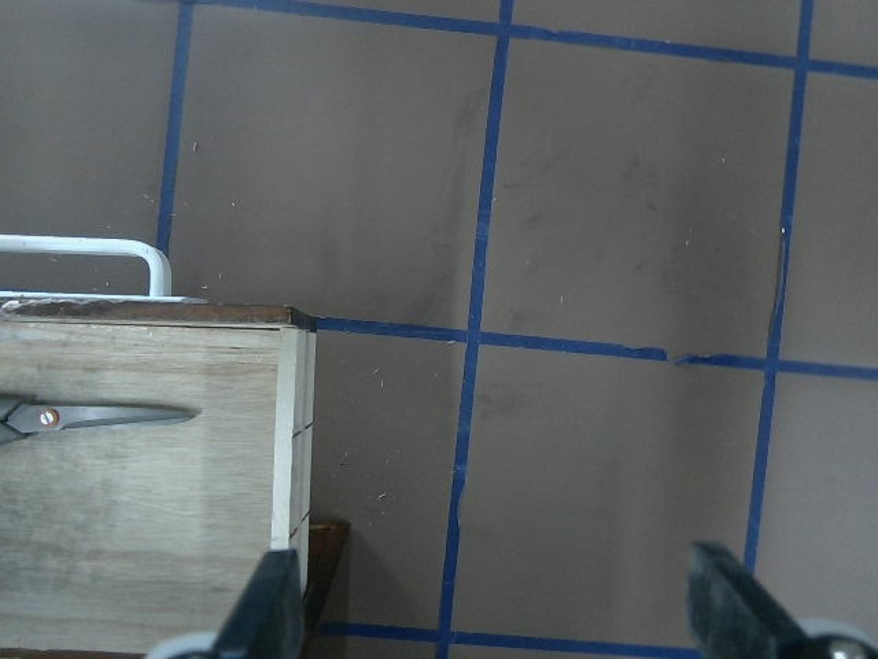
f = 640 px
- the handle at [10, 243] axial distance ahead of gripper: 18.5 cm
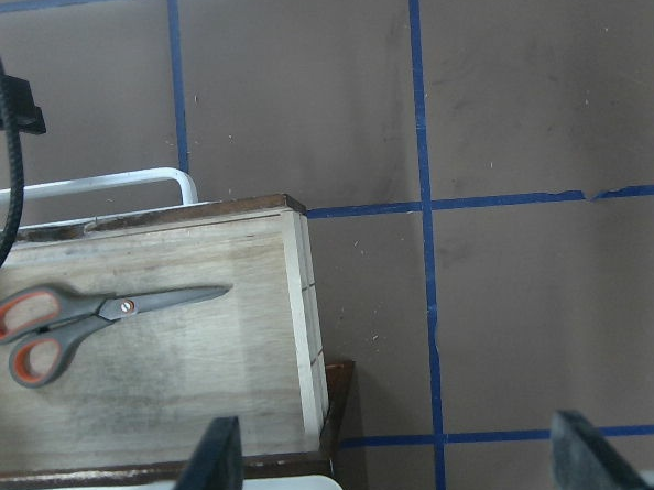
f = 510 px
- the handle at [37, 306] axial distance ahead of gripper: 25.0 cm
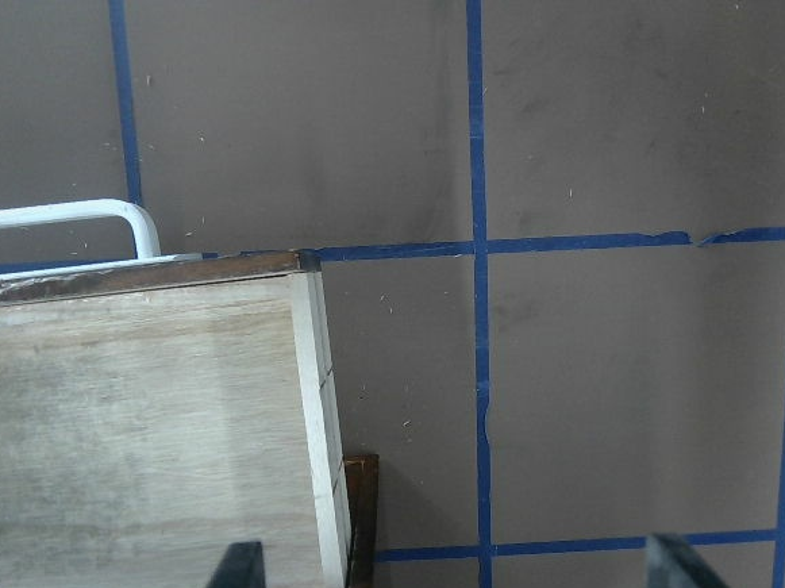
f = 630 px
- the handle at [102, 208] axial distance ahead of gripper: 14.9 cm
